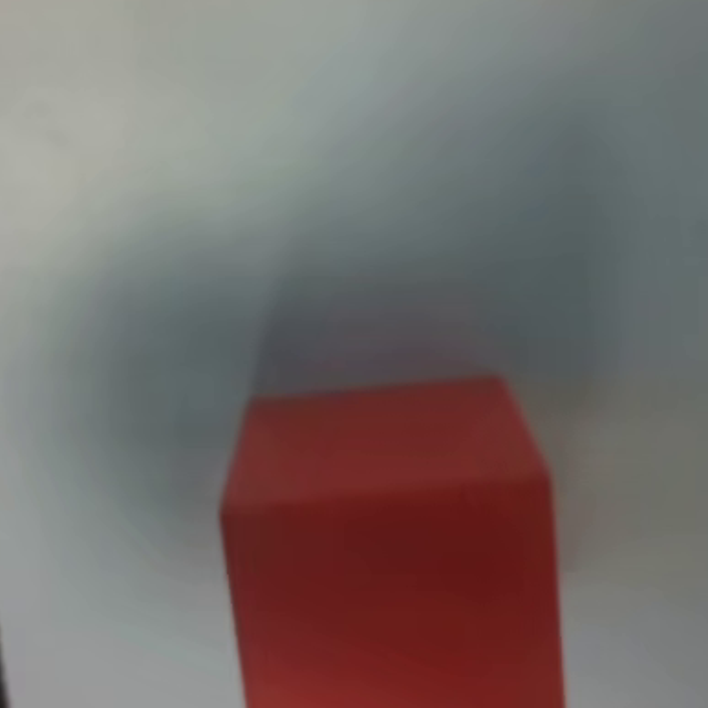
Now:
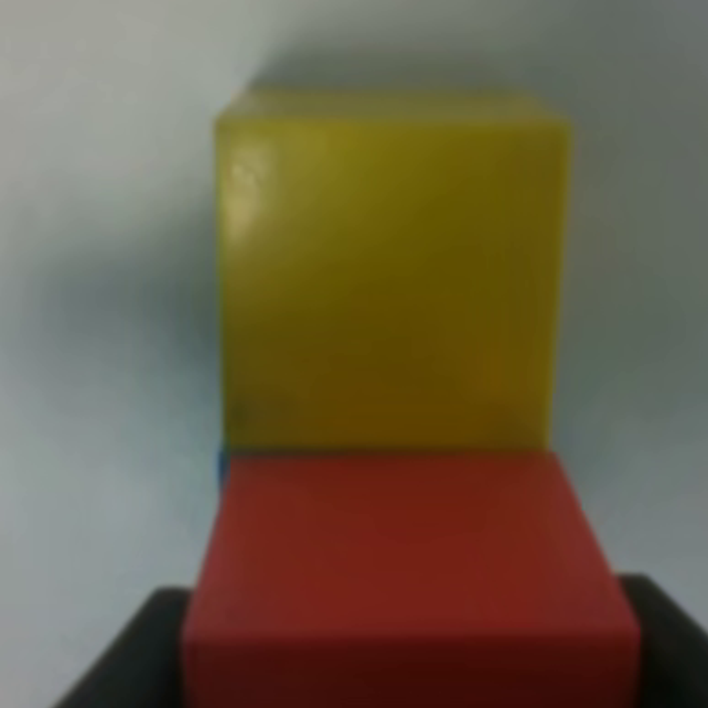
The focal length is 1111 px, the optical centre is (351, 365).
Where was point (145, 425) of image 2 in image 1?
out of view
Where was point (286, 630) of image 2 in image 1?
moved
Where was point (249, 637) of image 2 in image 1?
moved
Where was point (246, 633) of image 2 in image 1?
moved
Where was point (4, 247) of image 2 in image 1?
out of view
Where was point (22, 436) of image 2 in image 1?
out of view
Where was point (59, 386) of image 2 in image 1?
out of view
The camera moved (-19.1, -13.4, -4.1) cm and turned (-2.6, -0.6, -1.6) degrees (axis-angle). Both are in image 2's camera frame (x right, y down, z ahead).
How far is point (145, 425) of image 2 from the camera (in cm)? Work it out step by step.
Match in image 1: out of view, so can't triangulate
Depth by eye ≈ 17.2 cm
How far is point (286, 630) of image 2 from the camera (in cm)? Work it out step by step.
Match in image 1: it moved, so can't triangulate
Depth by eye ≈ 11.2 cm
